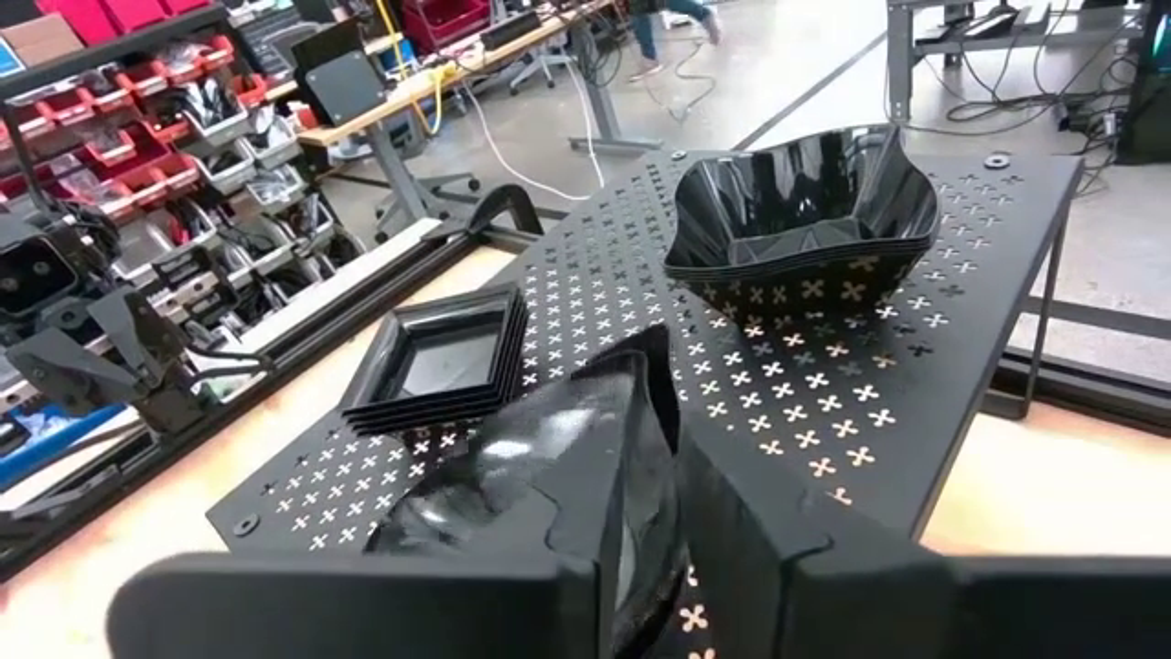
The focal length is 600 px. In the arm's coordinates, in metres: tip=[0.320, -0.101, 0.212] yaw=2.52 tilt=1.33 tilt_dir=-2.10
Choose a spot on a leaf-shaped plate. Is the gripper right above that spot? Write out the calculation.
Leaf-shaped plate: at (547, 480)
Where the gripper would land: (720, 612)
Error right in the picture ≈ -0.008 m
Error up in the picture ≈ -0.028 m, ignoring height (the point only appears above the landing spot because of the viewpoint)
Picture right, in the arm's axes = (cos(yaw), sin(yaw)) = (cos(2.52), sin(2.52)) = (-0.813, 0.582)
Picture up, in the arm's axes = (-sin(yaw), cos(yaw)) = (-0.582, -0.813)
Move = error right × picture right + error up × picture up = -0.008 × (-0.813, 0.582) + (-0.028) × (-0.582, -0.813) = (0.023, 0.018) m
Goal = tip + move = (0.320, -0.101) + (0.023, 0.018) = (0.343, -0.083) m
Length of the move = √(0.023² + 0.018²) = 0.029 m
Lined up (within 0.02 m)? 0.029 ≥ 0.02, so no
